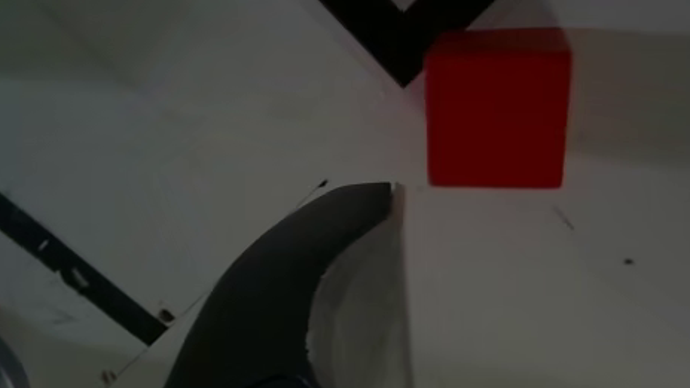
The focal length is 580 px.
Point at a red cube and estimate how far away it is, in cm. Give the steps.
Position in the image: (498, 110)
Edges: (426, 107), (568, 107)
Size in the image = 568 - 426 = 142 px
Real size ~ 3.8 cm
Depth = focal length * real size / size in the image = 580 * 3.8 / 142 = 15.5 cm
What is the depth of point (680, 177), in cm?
20.3
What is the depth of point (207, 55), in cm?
21.3
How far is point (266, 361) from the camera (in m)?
0.075
